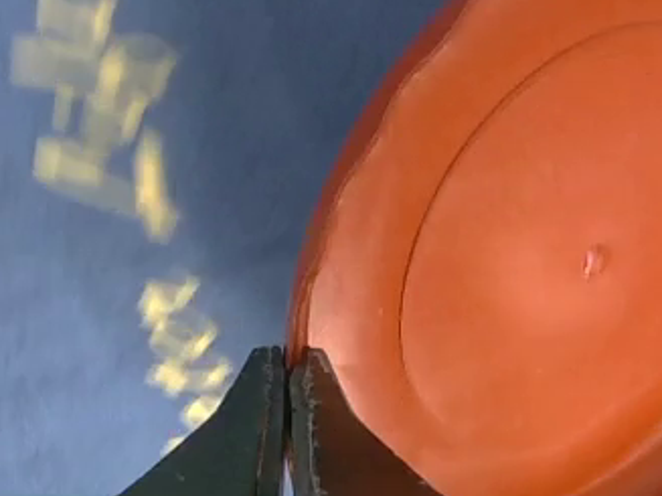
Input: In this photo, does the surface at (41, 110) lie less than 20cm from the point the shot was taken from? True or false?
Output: true
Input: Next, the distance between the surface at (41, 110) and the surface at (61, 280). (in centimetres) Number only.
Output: 4.0
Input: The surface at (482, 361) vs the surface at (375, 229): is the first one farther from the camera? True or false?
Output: true
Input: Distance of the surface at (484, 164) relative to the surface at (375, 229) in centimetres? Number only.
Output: 2.7
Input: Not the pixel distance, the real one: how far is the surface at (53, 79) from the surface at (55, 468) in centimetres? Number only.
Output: 10.0
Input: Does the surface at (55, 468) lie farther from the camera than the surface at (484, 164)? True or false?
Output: true
